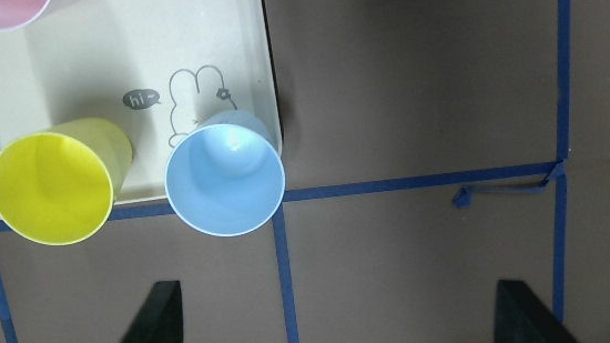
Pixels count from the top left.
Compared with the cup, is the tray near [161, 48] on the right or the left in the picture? right
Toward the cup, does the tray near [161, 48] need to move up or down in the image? down
